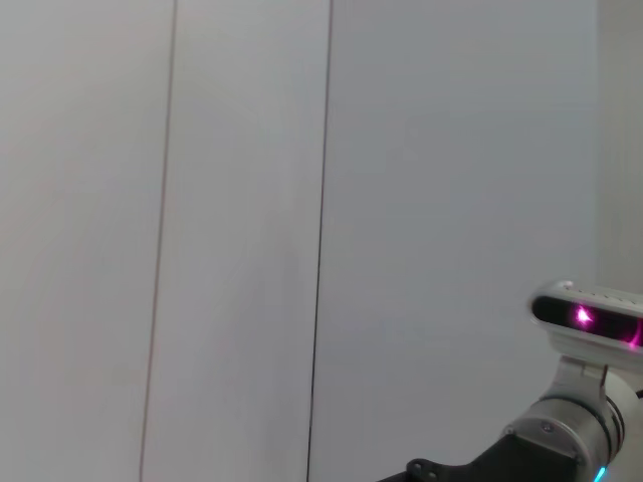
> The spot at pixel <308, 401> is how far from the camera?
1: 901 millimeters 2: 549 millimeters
1: 901 millimeters
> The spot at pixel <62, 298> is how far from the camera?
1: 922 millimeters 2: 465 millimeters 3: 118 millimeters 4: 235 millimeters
2: 465 millimeters
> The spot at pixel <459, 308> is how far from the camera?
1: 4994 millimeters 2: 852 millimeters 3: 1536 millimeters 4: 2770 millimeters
2: 852 millimeters
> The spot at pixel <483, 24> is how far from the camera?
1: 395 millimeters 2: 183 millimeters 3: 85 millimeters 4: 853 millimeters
4: 853 millimeters
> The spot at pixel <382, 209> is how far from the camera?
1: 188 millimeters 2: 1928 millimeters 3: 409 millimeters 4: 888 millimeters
4: 888 millimeters
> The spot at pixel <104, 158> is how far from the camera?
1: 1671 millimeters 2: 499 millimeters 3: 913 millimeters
2: 499 millimeters
